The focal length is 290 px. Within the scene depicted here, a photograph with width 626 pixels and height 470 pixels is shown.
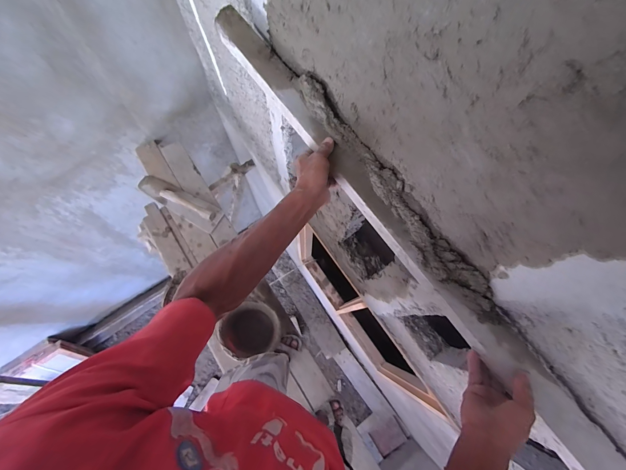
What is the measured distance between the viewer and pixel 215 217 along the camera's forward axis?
1519 millimetres

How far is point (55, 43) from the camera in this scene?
1111mm

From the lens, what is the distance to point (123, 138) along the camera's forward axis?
5.232 ft

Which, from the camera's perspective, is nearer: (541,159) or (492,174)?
(541,159)

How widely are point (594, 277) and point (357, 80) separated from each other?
35.6 centimetres

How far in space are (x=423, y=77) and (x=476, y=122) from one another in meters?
0.076

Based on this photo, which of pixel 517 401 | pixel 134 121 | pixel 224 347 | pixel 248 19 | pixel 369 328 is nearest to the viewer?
pixel 517 401

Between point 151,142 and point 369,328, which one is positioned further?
point 369,328

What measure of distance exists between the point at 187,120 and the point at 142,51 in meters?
0.463

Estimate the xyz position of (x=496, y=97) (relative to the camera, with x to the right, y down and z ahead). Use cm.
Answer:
(15.7, -11.8, 25.0)

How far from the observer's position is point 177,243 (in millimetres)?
1502

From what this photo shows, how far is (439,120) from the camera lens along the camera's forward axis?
317 millimetres

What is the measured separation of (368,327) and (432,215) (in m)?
2.199

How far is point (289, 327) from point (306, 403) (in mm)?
324

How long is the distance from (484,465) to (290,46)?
0.683 m

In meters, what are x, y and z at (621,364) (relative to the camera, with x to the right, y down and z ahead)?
(0.343, 0.144, 0.325)

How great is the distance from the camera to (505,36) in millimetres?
219

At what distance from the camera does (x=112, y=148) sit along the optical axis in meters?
1.600

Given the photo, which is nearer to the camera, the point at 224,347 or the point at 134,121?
the point at 224,347

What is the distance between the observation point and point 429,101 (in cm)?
31.7

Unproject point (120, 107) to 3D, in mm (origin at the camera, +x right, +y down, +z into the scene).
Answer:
(-957, -634, 1454)

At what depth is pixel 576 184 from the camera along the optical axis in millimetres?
237

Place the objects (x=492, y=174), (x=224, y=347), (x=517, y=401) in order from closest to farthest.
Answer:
(x=492, y=174) < (x=517, y=401) < (x=224, y=347)
